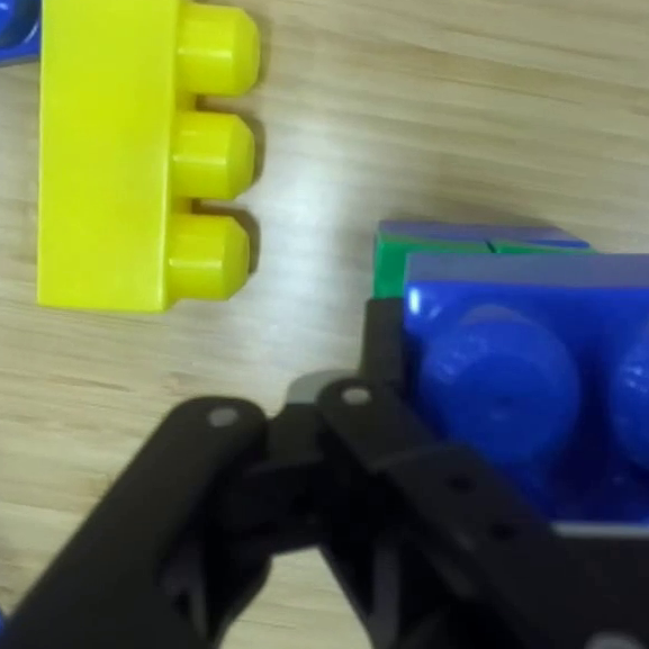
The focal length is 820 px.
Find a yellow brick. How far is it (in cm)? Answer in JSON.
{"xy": [144, 48], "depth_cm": 24.0}
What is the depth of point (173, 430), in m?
0.11
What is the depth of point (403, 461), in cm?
9.9
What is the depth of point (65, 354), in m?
0.28
